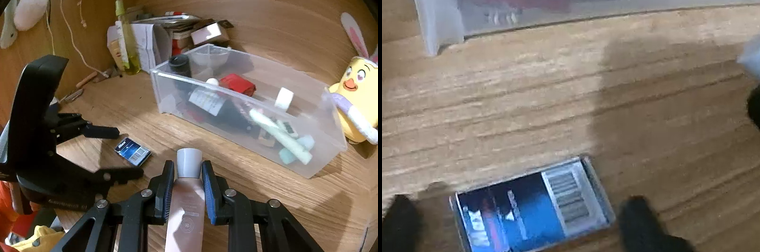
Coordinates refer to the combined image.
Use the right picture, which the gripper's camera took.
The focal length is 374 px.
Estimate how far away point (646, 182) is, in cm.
13.6
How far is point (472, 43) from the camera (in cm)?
17.3
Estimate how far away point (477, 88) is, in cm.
15.8
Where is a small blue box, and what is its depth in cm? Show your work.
Location: (532, 215)
Edges: (459, 236), (601, 185)
Apparent size = √((601 − 459)² + (236 − 185)²) = 151 px
Physical size ≈ 5.2 cm
Depth = focal length × physical size / apparent size = 374 × 5.2 / 151 = 12.9 cm
